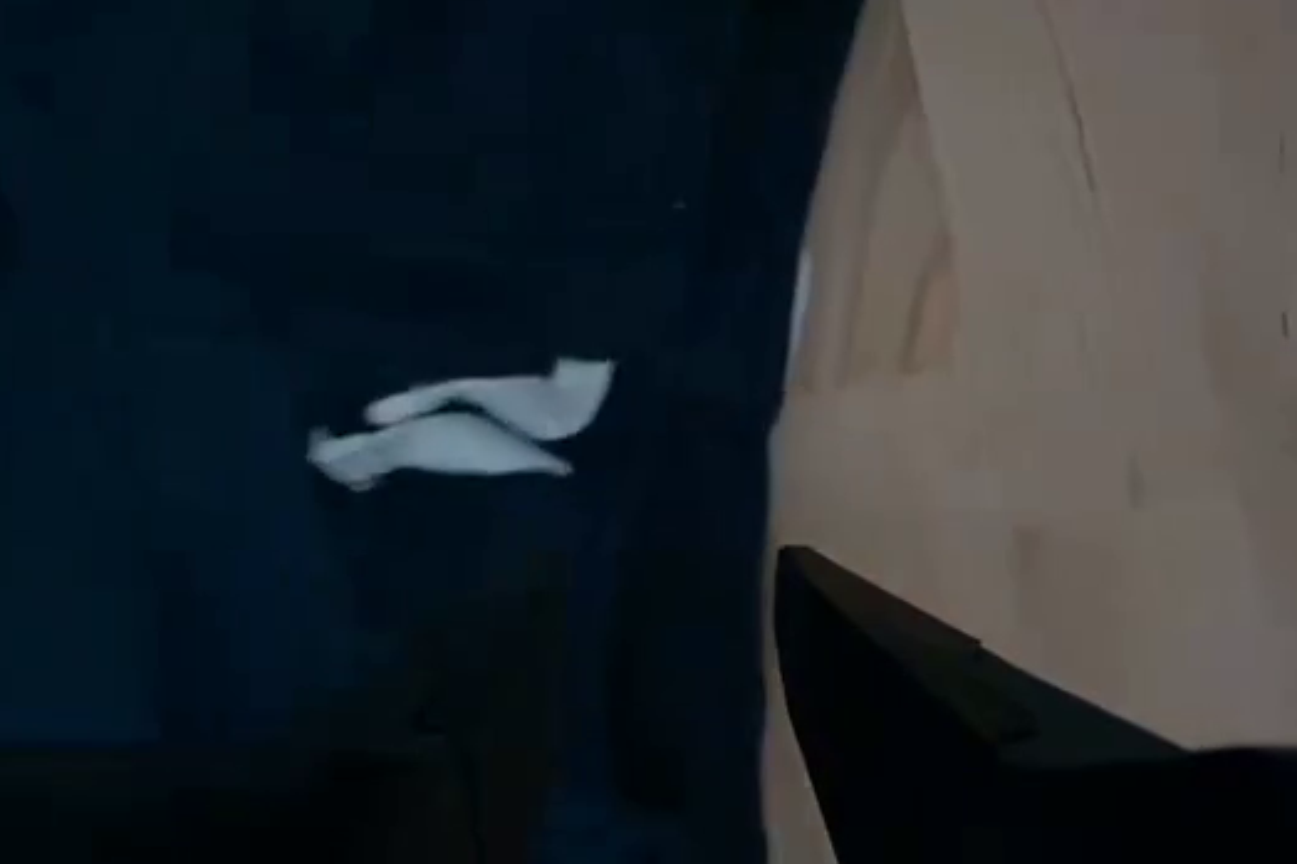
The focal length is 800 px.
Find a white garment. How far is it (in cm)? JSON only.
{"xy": [543, 407], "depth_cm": 16.6}
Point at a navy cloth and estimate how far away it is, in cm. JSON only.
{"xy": [206, 214], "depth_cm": 17.0}
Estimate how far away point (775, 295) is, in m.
0.165
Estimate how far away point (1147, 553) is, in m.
0.163
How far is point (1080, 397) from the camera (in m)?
0.164
